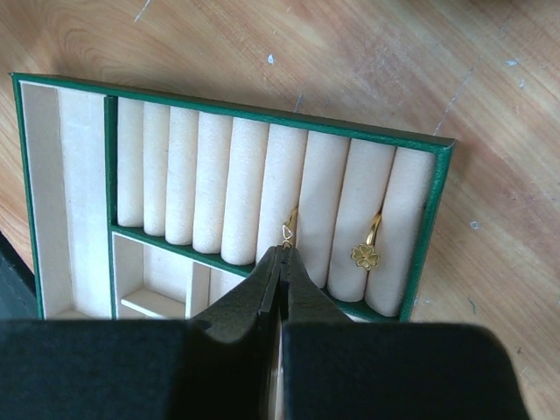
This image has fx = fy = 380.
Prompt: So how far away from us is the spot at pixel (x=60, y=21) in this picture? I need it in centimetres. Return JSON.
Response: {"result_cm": 21}

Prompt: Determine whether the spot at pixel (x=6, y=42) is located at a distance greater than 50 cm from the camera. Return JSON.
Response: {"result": false}

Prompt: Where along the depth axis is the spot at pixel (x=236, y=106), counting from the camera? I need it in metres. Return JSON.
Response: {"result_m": 0.16}

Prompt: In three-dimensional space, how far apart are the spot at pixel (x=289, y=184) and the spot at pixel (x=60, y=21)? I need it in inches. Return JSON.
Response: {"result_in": 6}

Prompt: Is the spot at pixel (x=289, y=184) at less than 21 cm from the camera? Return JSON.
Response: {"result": true}

